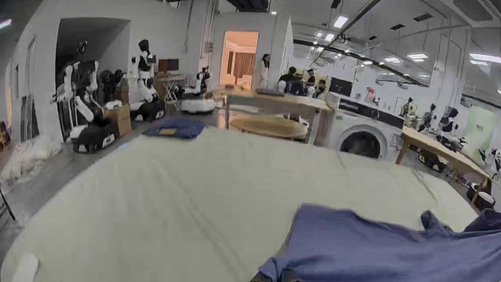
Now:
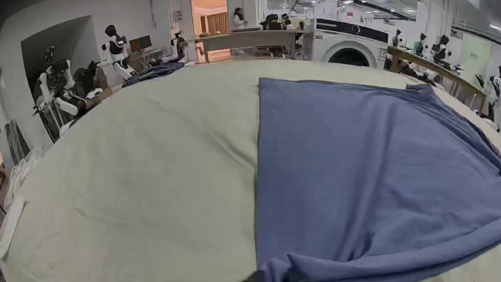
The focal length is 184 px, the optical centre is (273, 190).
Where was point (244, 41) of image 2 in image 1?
[265, 104]
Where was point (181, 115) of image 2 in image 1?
[207, 248]
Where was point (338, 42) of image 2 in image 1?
[356, 124]
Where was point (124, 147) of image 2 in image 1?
[153, 272]
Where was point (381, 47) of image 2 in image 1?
[396, 133]
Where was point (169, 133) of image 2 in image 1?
[199, 275]
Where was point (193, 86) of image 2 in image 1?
[216, 188]
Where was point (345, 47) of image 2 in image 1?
[361, 130]
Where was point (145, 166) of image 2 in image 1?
out of view
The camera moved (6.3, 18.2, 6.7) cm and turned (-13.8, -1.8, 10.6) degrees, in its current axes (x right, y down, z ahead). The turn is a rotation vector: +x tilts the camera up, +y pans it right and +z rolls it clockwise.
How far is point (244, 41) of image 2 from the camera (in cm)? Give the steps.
Same point in image 1: (265, 104)
Lens distortion: too large to triangulate
Estimated depth: about 109.2 cm
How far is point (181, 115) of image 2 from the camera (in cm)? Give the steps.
Same point in image 1: (207, 248)
Lens distortion: too large to triangulate
Estimated depth: about 28.4 cm
